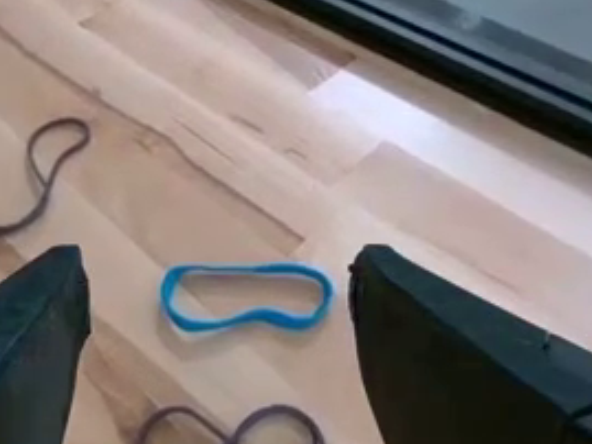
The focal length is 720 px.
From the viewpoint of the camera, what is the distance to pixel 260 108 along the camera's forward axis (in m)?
0.391

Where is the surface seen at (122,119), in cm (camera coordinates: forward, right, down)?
(38.8, -9.7, -5.7)

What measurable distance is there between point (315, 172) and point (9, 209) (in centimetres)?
15.5

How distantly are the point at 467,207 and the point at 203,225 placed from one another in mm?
121

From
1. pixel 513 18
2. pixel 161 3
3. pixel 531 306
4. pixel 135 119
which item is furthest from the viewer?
pixel 513 18

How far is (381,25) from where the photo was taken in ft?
1.348

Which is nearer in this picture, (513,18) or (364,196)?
(364,196)

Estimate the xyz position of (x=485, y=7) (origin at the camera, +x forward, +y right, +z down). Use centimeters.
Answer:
(193.7, 48.0, -56.1)

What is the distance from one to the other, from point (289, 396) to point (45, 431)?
209 millimetres

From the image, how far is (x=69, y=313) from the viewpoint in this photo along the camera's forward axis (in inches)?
3.53

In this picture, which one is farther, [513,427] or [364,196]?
[364,196]

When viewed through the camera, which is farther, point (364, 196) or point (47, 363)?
point (364, 196)

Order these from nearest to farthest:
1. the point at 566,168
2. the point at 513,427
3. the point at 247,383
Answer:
the point at 513,427 → the point at 247,383 → the point at 566,168

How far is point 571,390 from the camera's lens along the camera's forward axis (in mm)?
72

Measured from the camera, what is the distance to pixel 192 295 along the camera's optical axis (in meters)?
0.313

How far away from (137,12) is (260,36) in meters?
0.089

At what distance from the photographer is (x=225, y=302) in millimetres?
311

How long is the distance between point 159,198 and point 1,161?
0.315ft

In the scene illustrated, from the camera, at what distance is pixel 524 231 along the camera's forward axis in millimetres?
336

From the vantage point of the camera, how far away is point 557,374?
75 mm

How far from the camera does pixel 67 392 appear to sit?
0.307 feet

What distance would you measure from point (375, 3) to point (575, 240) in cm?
17.8

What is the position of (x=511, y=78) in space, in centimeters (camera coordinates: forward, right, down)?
(37.9, 10.5, -7.3)
